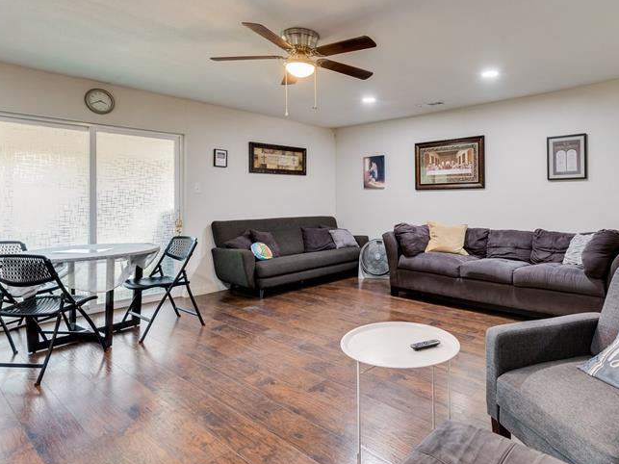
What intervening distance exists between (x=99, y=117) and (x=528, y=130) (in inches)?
192

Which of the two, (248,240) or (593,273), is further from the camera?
(248,240)

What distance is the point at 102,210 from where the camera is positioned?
4.64 metres

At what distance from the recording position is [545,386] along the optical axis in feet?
4.76

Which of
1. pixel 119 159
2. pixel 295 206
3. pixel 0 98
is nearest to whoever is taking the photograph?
pixel 0 98

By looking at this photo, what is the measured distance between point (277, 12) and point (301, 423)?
8.15ft

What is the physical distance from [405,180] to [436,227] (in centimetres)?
112

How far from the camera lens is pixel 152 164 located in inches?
195

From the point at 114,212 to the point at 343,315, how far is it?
276 cm

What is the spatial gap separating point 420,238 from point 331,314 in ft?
4.99

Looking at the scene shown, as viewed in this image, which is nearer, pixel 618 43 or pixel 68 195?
pixel 618 43

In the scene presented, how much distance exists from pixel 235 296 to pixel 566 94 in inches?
183

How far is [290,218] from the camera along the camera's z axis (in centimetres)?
617

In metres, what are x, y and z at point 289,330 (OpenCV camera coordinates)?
(-0.14, 0.87, 3.69)

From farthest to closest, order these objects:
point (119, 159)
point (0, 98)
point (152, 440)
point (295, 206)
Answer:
1. point (295, 206)
2. point (119, 159)
3. point (0, 98)
4. point (152, 440)

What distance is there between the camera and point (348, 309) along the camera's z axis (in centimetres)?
426

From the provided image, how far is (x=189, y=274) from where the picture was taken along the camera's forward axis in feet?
17.1

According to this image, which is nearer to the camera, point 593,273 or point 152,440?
point 152,440

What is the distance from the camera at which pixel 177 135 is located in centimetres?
508

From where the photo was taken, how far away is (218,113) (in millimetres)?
5348

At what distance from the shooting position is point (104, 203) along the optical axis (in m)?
4.65

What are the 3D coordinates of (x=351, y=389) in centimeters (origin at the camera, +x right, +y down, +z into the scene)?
(29, 96, 249)

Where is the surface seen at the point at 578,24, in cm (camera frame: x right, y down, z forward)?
(191, -148, 241)
